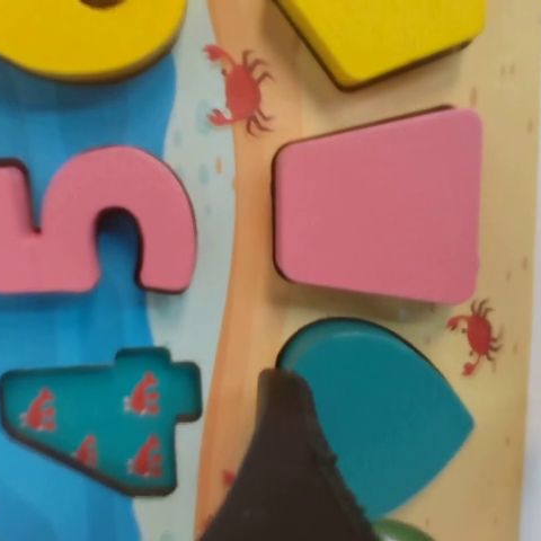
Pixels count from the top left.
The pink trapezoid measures 0.03 m across.
